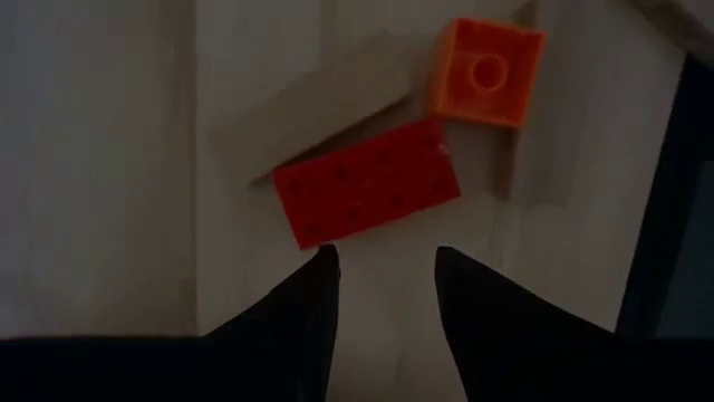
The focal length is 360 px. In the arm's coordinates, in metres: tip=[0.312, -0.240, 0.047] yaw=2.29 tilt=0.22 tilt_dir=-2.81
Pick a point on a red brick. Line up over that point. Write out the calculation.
Red brick: at (366, 198)
Spot straight below the gripper: (374, 233)
Error right in the image ~ -0.005 m
Error up in the image ~ 0.018 m
Image right, in the arm's axes = (cos(yaw), sin(yaw)) = (cos(2.29), sin(2.29)) = (-0.659, 0.752)
Image up, in the arm's axes = (-sin(yaw), cos(yaw)) = (-0.752, -0.659)
Move = error right * image right + error up * image up = -0.005 * (-0.659, 0.752) + 0.018 * (-0.752, -0.659) = (-0.010, -0.016) m
Goal = tip + move = (0.312, -0.240) + (-0.010, -0.016) = (0.302, -0.256) m
Distance to move = sqrt((-0.010)**2 + (-0.016)**2) = 0.019 m
Already lined up (within 0.02 m)? 0.019 < 0.02, so yes
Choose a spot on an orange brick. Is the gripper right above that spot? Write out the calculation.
Orange brick: at (489, 73)
Spot straight below the gripper: (374, 233)
Error right in the image ~ 0.036 m
Error up in the image ~ 0.061 m
Image right, in the arm's axes = (cos(yaw), sin(yaw)) = (cos(2.29), sin(2.29)) = (-0.659, 0.752)
Image up, in the arm's axes = (-sin(yaw), cos(yaw)) = (-0.752, -0.659)
Move = error right * image right + error up * image up = 0.036 * (-0.659, 0.752) + 0.061 * (-0.752, -0.659) = (-0.070, -0.013) m
Goal = tip + move = (0.312, -0.240) + (-0.070, -0.013) = (0.242, -0.253) m
Distance to move = sqrt((-0.070)**2 + (-0.013)**2) = 0.071 m
Lined up (within 0.02 m)? 0.071 >= 0.02, so no
